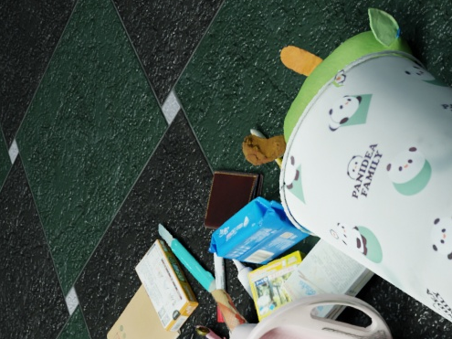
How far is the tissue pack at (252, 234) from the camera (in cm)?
119.2
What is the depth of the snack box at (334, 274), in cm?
108.6
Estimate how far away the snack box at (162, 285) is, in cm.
144.0
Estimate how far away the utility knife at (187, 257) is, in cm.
141.3
